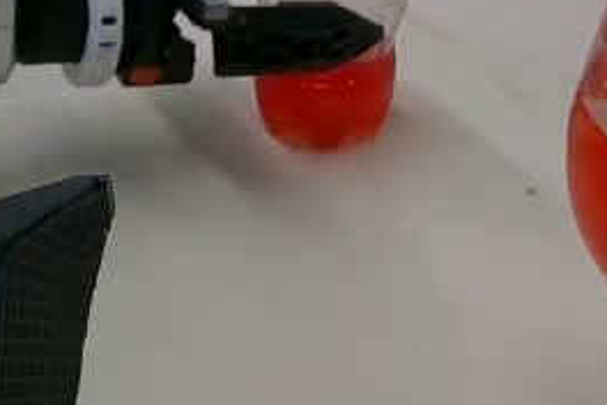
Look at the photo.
1. Distance of the red drink at (x=320, y=111) from the lens? Answer in inches.
15.6 inches.
2. Please estimate the real-world length of the red drink at (x=320, y=111), taking its longest visible dimension. Answer in inches.
2.4 inches.
